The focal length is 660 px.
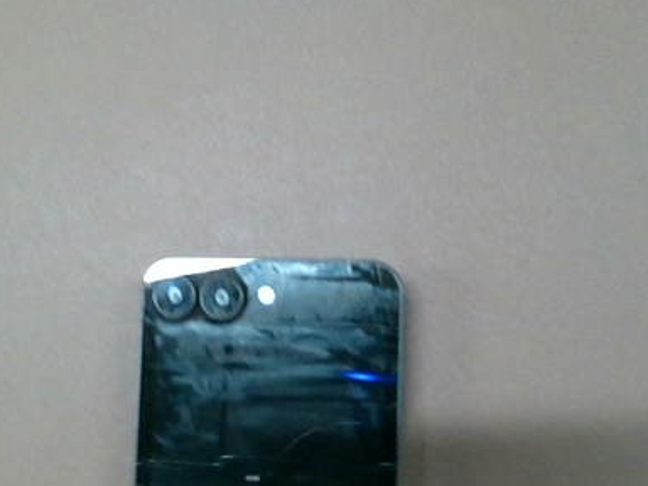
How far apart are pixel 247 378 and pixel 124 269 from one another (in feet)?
0.17

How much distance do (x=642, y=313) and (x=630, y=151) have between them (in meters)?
0.04

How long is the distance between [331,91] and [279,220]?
0.04 meters

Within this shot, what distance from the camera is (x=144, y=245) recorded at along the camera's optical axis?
7.72 inches

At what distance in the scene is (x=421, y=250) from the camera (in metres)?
0.19

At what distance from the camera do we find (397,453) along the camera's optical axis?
0.17m

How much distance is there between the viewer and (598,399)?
179 millimetres

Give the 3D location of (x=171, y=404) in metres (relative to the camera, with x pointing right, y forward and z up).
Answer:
(-0.043, 0.178, -0.045)

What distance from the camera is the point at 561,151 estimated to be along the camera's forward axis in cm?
19.1

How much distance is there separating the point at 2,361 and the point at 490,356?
0.481ft

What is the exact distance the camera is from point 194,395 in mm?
178

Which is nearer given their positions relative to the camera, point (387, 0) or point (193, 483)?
point (193, 483)

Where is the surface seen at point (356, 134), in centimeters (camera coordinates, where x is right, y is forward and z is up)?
(0.9, 19.7, 3.2)

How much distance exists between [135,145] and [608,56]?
5.51 inches

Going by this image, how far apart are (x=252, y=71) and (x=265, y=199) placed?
4.0cm

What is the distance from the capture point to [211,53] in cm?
20.4

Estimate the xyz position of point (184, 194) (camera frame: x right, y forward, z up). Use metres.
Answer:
(-0.042, 0.198, 0.014)

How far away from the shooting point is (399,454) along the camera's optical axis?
0.17m

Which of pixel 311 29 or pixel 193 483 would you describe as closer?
pixel 193 483

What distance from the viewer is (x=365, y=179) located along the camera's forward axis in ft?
0.64
